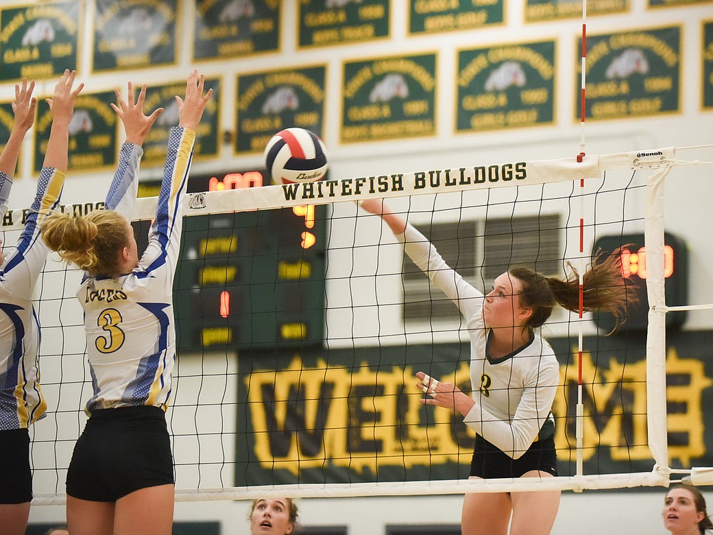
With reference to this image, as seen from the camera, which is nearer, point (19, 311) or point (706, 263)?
point (19, 311)

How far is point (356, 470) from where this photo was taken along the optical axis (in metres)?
14.2

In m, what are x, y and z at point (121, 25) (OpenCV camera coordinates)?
(-2.25, -2.31, 17.72)

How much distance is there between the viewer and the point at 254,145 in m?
16.2

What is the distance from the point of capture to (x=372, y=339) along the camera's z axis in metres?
14.7

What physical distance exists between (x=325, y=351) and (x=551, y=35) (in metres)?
3.08

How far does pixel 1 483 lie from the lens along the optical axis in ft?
24.1

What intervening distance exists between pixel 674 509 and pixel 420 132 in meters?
4.75

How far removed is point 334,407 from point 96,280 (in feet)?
24.7

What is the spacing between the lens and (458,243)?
564 inches

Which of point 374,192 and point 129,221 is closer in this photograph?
point 129,221

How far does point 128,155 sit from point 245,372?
7.00 metres

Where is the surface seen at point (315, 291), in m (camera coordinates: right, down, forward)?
(-0.33, 0.19, 14.58)

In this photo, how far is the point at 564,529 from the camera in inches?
532

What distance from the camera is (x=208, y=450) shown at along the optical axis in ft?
51.3

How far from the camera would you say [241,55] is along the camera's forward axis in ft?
55.0

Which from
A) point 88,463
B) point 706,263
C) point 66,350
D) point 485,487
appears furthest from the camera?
point 66,350

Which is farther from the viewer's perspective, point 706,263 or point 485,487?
point 706,263

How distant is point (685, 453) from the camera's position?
41.7ft

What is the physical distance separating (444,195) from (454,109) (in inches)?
34.6

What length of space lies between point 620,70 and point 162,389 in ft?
26.6

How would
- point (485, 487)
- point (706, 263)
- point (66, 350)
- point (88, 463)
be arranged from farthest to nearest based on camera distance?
1. point (66, 350)
2. point (706, 263)
3. point (485, 487)
4. point (88, 463)

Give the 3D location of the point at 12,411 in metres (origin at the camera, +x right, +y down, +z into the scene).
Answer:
(-1.41, 0.59, 7.62)
